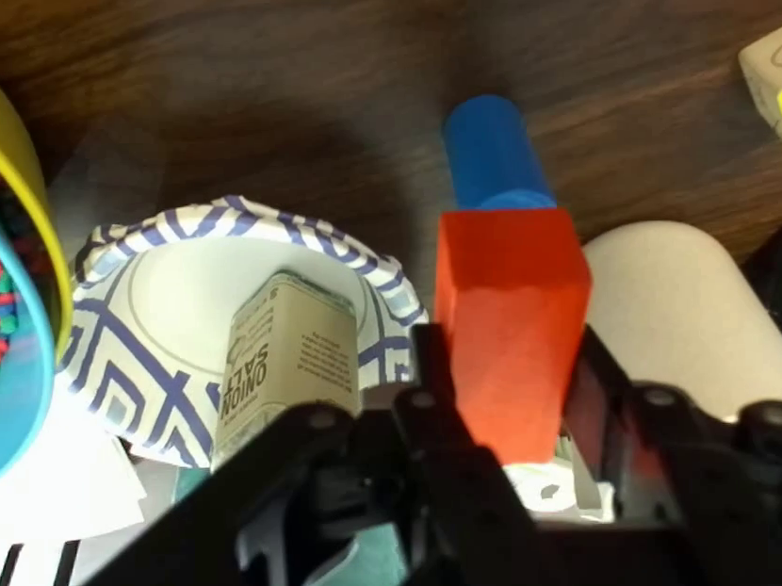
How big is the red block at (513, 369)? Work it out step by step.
Actual span ≈ 6.2 cm
Endpoints: (513, 210), (513, 463)
Span in pixels = 463 − 210 = 253 px
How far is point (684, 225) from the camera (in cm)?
27.8
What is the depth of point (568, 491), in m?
0.362
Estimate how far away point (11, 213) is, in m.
0.211
